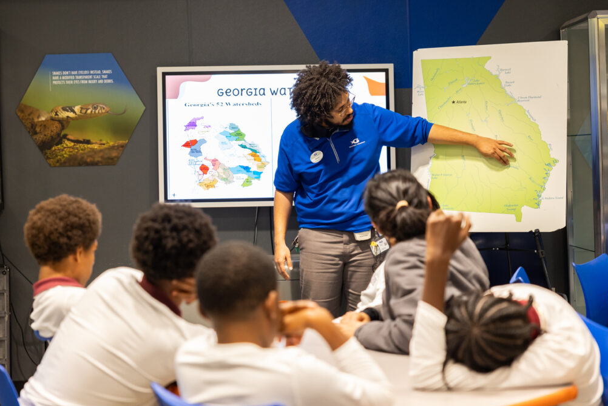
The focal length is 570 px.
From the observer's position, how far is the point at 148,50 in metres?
3.97

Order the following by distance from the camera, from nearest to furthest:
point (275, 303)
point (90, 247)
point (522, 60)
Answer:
point (275, 303)
point (90, 247)
point (522, 60)

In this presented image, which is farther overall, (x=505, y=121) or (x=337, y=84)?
(x=505, y=121)

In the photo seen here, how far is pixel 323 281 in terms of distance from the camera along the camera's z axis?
299cm

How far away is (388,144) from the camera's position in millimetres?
3198

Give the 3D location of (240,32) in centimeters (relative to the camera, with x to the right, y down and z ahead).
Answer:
(-44, -118, 397)

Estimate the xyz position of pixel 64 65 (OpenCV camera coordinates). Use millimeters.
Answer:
(-1646, -940, 3937)

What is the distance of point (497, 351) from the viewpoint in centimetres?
129

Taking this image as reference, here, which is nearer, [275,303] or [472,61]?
[275,303]

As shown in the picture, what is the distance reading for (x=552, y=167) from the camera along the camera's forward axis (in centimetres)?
347

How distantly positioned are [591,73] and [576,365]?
9.26 ft

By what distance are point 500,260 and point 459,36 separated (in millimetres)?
1590

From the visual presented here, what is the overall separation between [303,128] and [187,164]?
3.79 feet

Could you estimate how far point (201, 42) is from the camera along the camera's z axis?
13.0 feet

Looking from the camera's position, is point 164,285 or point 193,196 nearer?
point 164,285

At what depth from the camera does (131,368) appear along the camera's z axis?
1.33m

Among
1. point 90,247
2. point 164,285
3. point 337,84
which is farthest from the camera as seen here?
point 337,84

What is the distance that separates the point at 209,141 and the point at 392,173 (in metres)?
2.24

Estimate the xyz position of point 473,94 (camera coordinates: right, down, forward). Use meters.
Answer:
(1.05, -0.67, 3.55)

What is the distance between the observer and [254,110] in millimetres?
3870

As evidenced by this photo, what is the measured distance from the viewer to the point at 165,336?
132 cm

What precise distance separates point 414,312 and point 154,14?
3.18 metres

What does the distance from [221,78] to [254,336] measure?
117 inches
